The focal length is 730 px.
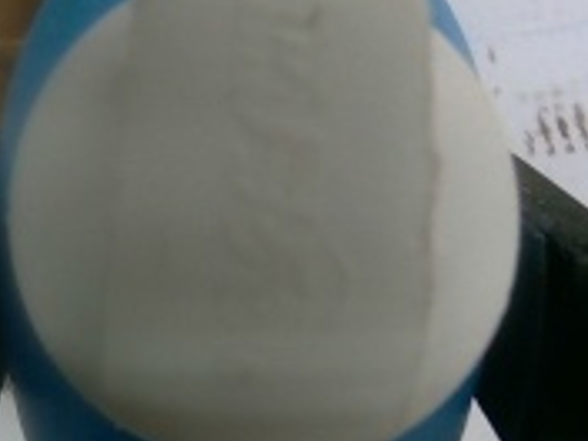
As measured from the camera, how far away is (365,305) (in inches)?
2.68

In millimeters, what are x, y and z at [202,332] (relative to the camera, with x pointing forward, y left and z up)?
(66, 8, -10)

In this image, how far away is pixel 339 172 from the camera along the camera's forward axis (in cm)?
6.7

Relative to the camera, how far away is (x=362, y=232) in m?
0.067

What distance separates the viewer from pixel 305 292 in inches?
2.63

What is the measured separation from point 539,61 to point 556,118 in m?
0.036

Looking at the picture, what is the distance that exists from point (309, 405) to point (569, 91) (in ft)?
1.486

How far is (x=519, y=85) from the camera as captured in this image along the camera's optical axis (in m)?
0.476

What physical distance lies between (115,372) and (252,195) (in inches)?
0.81

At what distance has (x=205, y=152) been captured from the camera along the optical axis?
0.214ft

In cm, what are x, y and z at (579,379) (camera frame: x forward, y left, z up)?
(8.8, -3.0, -1.7)

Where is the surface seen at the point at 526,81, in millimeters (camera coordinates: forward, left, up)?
(477, -140, 87)

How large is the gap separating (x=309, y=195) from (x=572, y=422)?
45mm

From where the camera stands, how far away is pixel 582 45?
48.0cm

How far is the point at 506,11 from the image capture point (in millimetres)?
475

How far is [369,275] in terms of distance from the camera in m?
0.068
